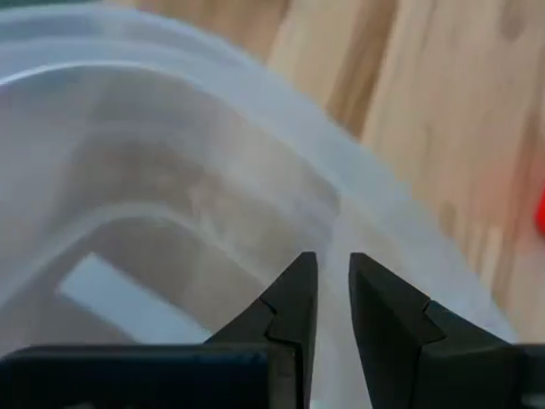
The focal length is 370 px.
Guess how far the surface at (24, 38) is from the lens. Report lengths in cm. 10.7 centimeters
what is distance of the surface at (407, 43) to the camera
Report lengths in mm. 149 millimeters
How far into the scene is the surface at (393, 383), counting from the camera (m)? 0.069 meters
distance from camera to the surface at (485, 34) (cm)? 16.7 centimeters
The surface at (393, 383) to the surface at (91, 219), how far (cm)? 9.3 centimeters
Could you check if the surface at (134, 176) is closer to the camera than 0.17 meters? Yes
